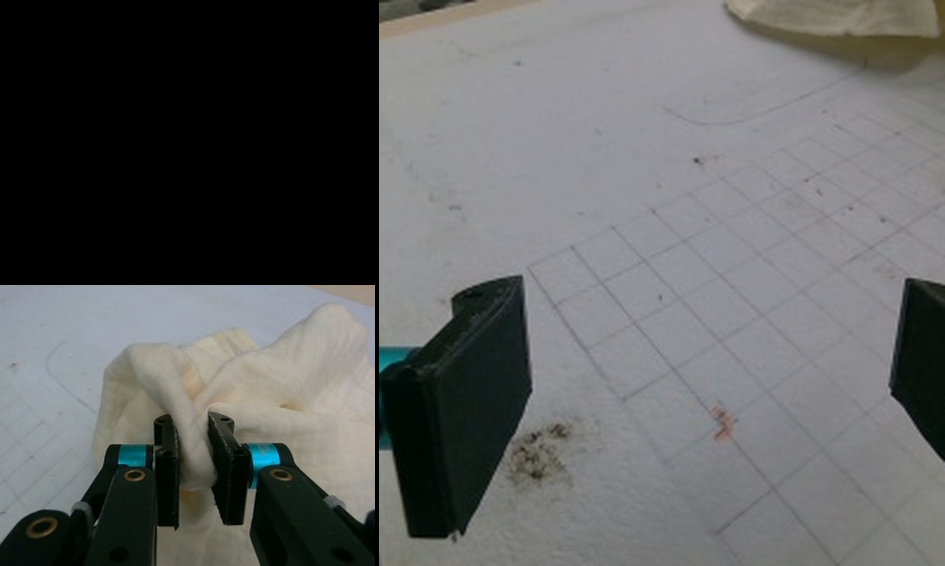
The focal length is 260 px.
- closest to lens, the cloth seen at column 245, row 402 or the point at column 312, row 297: cloth seen at column 245, row 402
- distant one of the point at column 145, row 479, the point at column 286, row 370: point at column 286, row 370
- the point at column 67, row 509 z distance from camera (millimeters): 158
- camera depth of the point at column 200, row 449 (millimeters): 93
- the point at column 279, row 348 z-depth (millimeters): 171
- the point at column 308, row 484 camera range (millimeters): 67
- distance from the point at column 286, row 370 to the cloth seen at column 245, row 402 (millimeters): 37
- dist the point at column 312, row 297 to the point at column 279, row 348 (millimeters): 118
